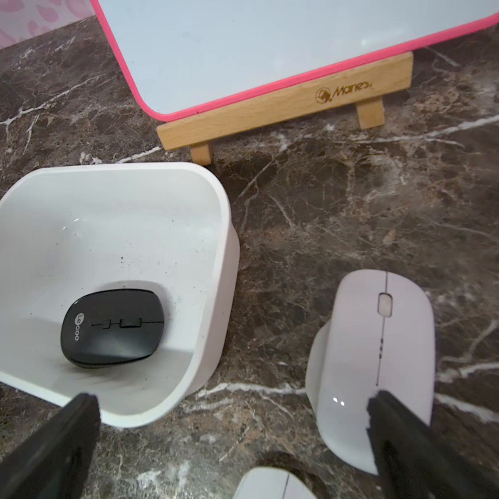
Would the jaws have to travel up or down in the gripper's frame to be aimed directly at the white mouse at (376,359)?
down
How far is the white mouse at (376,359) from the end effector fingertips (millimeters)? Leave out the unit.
104
